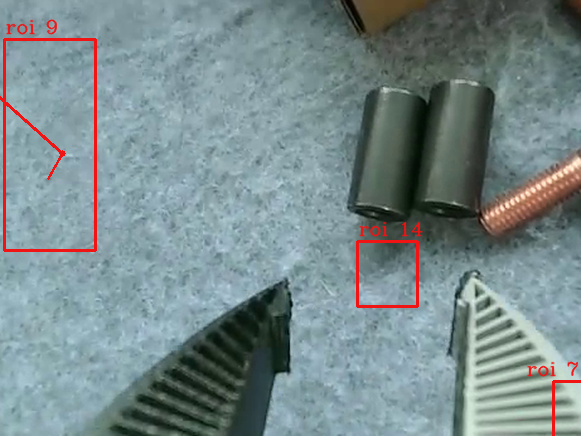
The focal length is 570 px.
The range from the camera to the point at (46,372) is 20.1cm.
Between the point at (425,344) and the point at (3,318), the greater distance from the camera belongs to the point at (3,318).
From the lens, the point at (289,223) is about 17.8cm away.
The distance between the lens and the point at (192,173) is 19.4cm.
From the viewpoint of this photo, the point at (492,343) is 10.2cm away.
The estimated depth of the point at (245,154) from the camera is 18.8cm.
